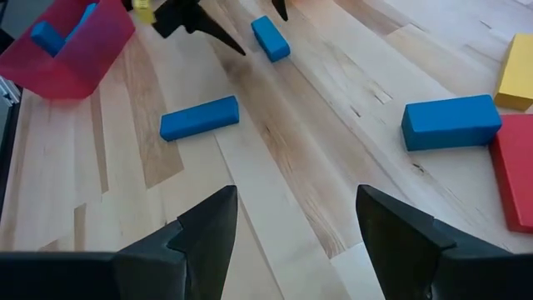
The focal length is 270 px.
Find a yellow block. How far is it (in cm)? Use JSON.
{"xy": [513, 94], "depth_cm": 21.8}
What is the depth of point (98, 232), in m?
0.27
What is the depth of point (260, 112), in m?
0.30
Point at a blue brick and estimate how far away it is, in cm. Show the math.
Pixel: (458, 122)
Edge pixels: (448, 99), (454, 147)
Size in the image = sqrt((454 - 448)^2 + (147 - 99)^2) = 48 px
Physical size: about 3.9 cm
Distance = focal length * physical size / size in the image = 270 * 3.9 / 48 = 21.9 cm
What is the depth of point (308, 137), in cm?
26.5
